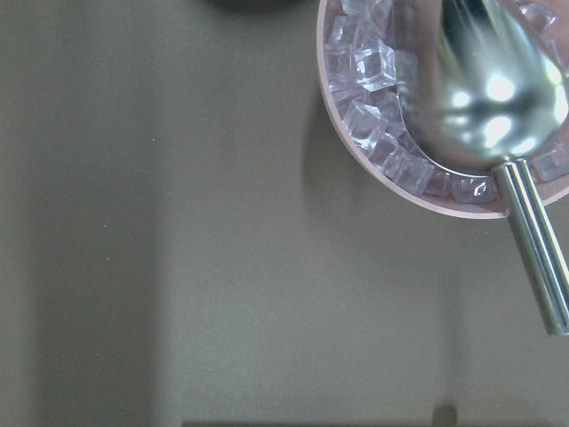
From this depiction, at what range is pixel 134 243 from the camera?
315 millimetres

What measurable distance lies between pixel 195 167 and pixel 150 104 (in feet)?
0.189

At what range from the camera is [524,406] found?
355 mm

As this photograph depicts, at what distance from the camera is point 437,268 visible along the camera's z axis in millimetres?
341

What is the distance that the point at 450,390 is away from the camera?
1.141 ft

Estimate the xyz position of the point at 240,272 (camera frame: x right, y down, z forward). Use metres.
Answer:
(-0.036, 0.048, 0.325)

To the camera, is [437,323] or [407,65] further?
[437,323]

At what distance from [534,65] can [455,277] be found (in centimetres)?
17.9

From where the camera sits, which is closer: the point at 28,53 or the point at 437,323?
the point at 28,53

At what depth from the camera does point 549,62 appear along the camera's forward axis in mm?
231

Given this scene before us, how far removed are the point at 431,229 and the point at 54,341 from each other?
309 millimetres

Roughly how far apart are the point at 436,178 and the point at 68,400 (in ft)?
1.038

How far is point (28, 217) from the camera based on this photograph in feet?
1.005

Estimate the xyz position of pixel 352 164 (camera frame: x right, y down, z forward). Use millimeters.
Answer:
(54, -38, 329)

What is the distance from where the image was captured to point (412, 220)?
0.337 metres

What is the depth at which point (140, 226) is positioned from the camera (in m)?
0.315

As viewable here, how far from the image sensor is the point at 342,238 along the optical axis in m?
0.332

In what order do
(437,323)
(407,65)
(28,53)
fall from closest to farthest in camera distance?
(407,65) → (28,53) → (437,323)

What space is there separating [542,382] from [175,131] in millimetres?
375

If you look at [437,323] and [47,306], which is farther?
[437,323]

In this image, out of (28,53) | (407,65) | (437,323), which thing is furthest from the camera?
(437,323)

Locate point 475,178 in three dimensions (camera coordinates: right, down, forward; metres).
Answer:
(0.118, -0.021, 0.257)

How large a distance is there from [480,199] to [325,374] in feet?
0.601
